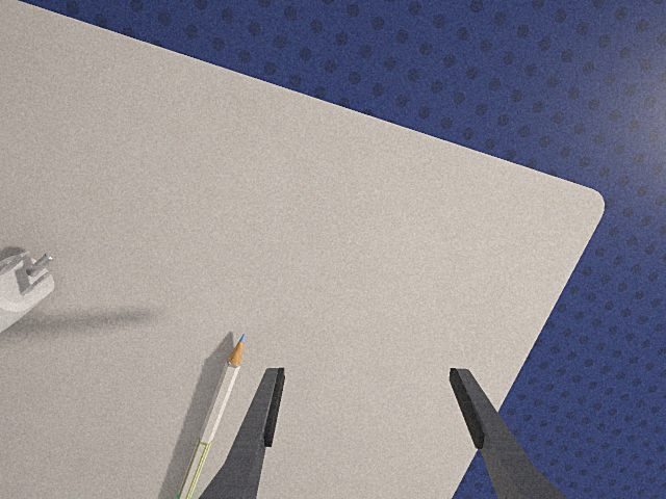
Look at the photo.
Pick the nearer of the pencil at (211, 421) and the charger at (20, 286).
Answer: charger
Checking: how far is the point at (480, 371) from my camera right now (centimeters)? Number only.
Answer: 24.2
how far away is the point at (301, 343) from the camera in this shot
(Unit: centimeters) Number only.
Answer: 23.1
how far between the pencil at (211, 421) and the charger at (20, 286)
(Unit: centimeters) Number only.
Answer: 12.1
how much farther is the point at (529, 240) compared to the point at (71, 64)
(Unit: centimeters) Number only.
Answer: 3.6
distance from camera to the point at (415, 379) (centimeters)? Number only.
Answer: 24.2
